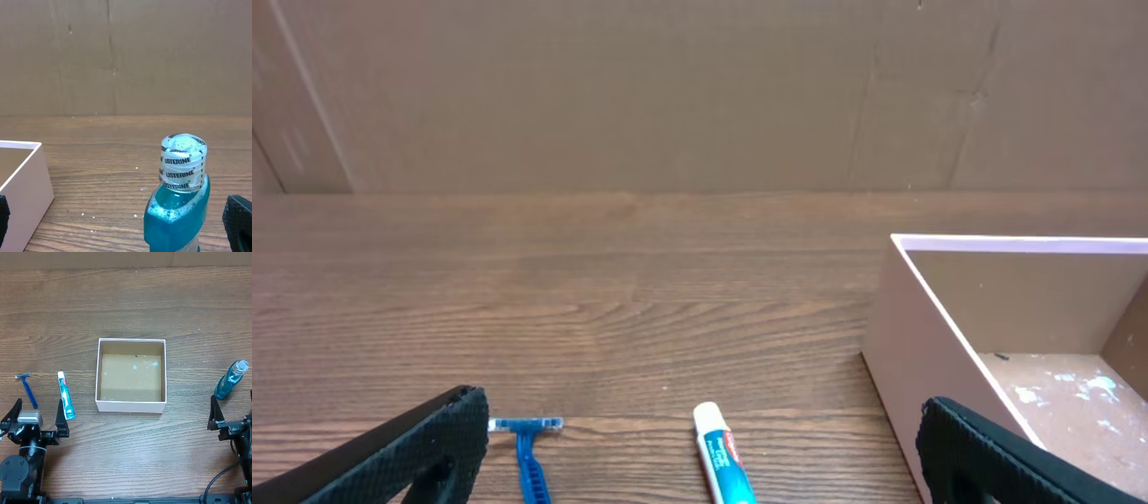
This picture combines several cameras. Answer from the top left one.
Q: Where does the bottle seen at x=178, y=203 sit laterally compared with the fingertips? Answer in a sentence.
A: To be in line with the bottle seen at x=178, y=203, the fingertips should slide 4.5 centimetres to the right.
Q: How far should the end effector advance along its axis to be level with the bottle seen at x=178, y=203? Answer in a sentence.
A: Along where the gripper points, the separation between its tips and the bottle seen at x=178, y=203 is 4.8 centimetres.
